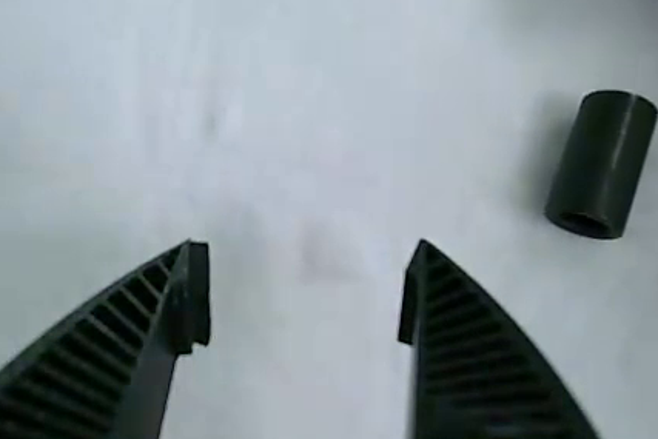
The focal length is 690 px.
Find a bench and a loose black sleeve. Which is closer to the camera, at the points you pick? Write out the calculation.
Bench: at (59, 25), depth ≈ 22.9 cm
Loose black sleeve: at (600, 165), depth ≈ 16.4 cm
Compare the depths: 16.4 < 22.9
Answer: loose black sleeve
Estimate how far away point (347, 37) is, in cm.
20.8
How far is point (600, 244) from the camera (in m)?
0.174
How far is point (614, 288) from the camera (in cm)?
16.9
